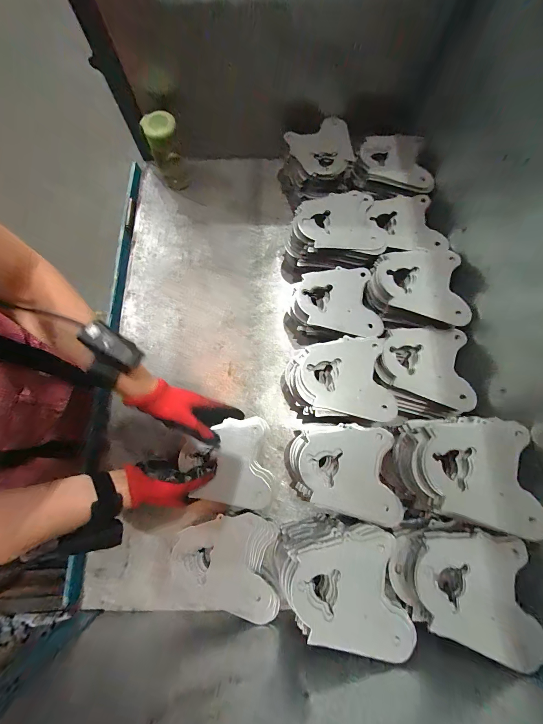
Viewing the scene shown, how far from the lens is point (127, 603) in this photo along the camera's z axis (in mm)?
446

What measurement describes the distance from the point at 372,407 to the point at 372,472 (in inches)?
3.85

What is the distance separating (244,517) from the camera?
17.11 inches

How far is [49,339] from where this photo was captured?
1.078 feet

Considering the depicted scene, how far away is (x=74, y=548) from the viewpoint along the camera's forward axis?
1.150 ft

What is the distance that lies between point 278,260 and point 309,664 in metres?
0.646

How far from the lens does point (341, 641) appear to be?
0.332 meters

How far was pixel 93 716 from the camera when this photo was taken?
0.902 ft

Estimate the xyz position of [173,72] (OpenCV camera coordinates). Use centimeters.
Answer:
(-18.4, -54.0, 51.3)

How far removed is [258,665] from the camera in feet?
1.094

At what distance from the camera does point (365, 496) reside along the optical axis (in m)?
0.412

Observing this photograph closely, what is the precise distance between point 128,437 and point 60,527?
0.197 metres

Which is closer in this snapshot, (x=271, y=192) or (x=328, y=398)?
(x=328, y=398)

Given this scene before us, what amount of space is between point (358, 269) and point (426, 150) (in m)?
0.294

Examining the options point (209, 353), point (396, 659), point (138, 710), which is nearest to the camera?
point (138, 710)

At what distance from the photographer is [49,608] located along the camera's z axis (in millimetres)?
489

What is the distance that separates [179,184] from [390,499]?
778mm

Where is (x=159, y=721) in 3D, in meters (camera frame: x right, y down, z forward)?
(-0.108, 0.348, 0.266)

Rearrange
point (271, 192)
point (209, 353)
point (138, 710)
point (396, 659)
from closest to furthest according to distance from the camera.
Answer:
point (138, 710), point (396, 659), point (209, 353), point (271, 192)

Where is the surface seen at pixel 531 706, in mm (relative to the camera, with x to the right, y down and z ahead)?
(263, 348, 277)

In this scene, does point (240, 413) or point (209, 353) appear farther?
point (209, 353)

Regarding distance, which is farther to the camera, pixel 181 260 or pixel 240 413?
pixel 181 260

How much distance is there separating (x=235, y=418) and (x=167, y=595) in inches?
11.83
